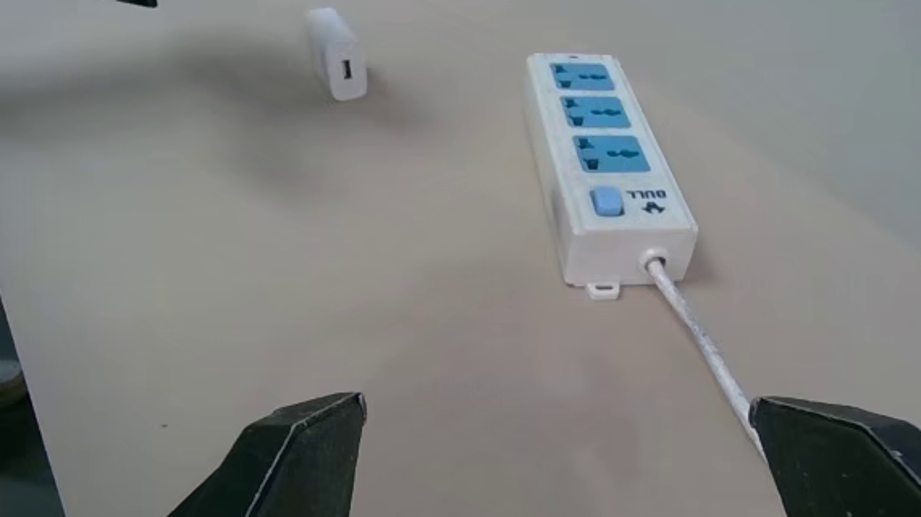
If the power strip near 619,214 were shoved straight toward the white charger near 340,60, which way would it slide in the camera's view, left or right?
left

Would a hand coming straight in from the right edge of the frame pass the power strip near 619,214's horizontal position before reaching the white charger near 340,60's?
yes

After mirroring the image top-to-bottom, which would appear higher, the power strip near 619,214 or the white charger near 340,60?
the power strip

